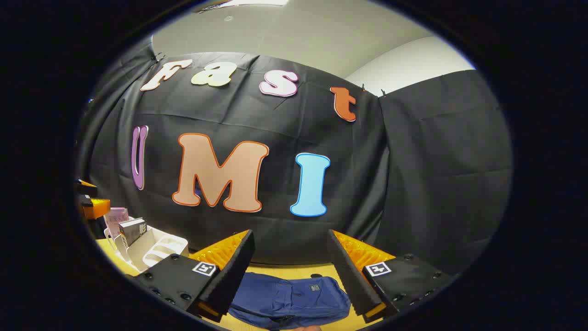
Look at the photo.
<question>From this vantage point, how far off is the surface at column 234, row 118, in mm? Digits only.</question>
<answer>563</answer>
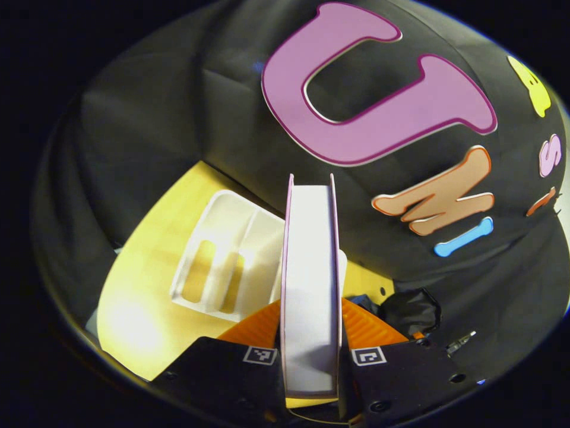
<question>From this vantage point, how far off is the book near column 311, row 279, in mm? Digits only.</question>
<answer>97</answer>
